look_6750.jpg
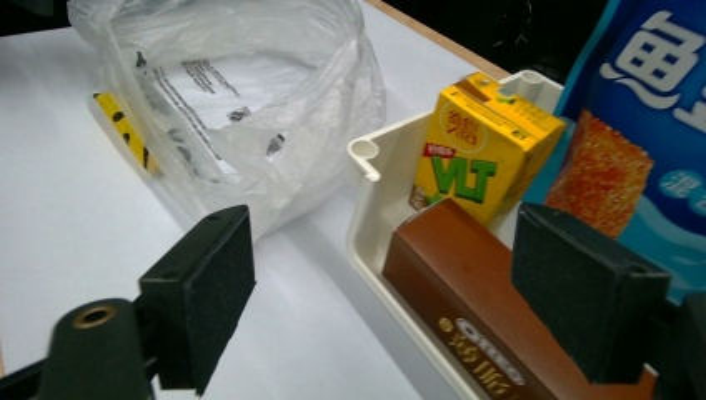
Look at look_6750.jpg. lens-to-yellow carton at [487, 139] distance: 20.6 cm
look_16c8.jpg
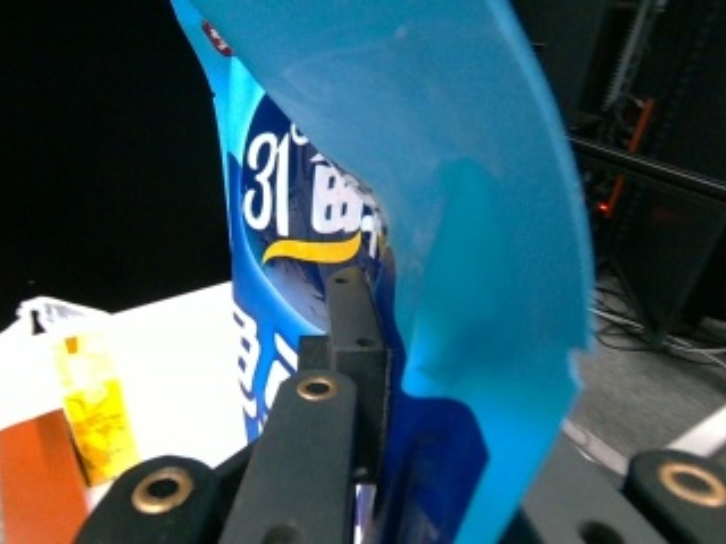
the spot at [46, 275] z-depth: 102.3 cm
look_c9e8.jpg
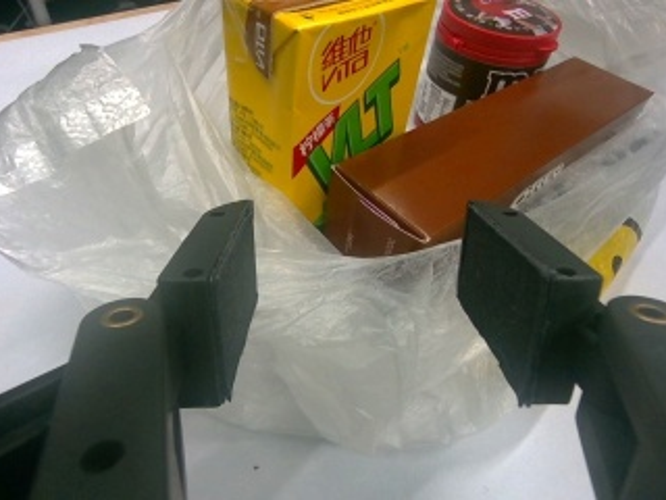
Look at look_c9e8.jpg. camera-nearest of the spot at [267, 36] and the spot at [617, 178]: The spot at [267, 36]
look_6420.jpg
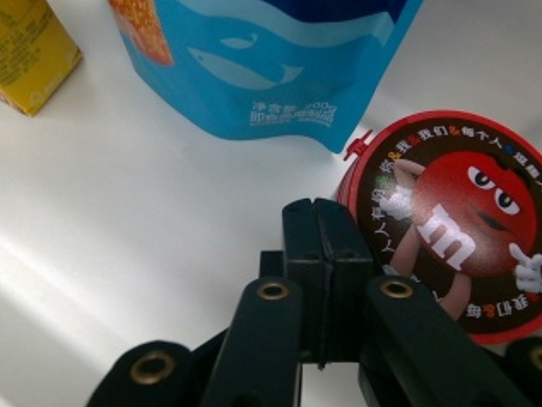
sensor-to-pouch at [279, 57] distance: 12.0 cm
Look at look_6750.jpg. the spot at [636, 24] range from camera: 18.8 cm
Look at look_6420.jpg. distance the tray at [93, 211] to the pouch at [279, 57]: 10.9 cm
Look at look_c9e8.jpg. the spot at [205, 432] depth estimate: 15.5 cm
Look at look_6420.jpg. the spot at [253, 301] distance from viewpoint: 6.8 cm
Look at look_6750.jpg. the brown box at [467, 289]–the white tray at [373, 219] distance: 7.0 cm
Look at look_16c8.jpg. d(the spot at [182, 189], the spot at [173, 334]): 67.4 cm
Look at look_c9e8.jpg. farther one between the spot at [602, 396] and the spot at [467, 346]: The spot at [467, 346]
